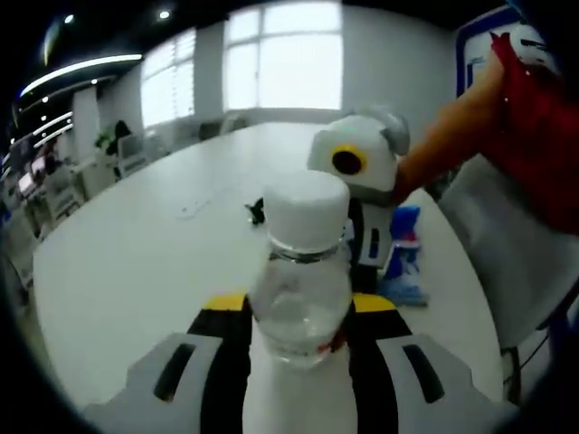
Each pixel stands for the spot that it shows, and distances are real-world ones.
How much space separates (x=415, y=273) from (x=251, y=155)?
717 millimetres

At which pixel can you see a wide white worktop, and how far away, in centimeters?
[136, 263], 23.2 centimeters

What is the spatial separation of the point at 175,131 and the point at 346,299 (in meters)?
2.615

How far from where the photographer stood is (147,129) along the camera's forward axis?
9.813ft

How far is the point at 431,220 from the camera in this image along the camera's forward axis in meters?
0.368

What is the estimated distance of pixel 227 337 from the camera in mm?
63

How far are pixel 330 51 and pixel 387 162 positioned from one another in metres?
2.668

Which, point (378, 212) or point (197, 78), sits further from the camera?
point (197, 78)

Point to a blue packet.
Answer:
[405, 258]

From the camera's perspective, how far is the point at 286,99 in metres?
2.316

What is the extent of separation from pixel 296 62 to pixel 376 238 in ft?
8.990

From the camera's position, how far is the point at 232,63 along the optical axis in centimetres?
214.9

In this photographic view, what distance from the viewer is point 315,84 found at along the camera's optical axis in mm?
2118

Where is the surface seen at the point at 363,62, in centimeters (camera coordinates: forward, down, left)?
(175.9, -186.5, -82.3)

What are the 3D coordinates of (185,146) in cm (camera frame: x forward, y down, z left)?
(210.4, -86.3, 145.8)

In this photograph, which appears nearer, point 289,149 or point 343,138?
point 343,138

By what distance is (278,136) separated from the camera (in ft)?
3.878

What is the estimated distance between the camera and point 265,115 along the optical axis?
8.187 ft

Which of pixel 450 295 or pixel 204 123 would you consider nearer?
pixel 450 295
